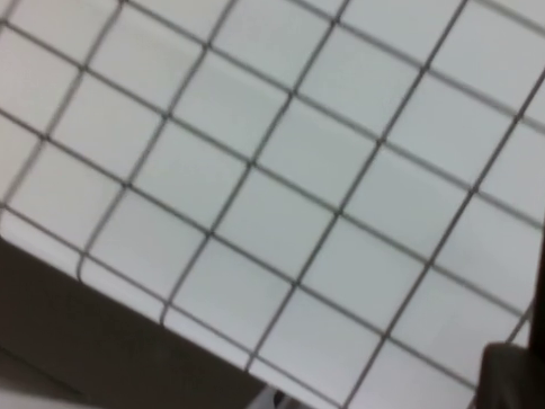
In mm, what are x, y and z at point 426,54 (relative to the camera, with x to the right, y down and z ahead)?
(82, -80, 364)

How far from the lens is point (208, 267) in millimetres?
377

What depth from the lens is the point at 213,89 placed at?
37.7cm

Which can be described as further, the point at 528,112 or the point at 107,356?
the point at 107,356

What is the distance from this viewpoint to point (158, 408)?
713mm

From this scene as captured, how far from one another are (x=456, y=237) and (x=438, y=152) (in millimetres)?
46

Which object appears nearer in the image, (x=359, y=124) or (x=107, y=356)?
(x=359, y=124)

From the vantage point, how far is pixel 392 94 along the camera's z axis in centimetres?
36.4

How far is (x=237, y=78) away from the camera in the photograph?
1.230ft

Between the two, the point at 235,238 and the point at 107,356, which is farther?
the point at 107,356

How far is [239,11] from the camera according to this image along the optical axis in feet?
1.22

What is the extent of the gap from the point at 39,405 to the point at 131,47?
26.9 centimetres

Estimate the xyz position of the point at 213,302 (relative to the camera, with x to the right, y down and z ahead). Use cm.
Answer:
(-3.3, 5.4, 37.7)

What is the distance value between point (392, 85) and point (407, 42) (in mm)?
24

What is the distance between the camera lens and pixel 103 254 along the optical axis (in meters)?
0.38

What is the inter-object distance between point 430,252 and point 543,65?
113mm

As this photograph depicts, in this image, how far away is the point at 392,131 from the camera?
1.188ft

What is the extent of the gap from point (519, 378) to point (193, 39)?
0.31 meters

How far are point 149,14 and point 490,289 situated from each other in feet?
0.77

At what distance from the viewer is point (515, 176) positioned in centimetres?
35.6

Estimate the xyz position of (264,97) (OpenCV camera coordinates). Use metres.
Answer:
(-0.005, -0.058, 0.372)
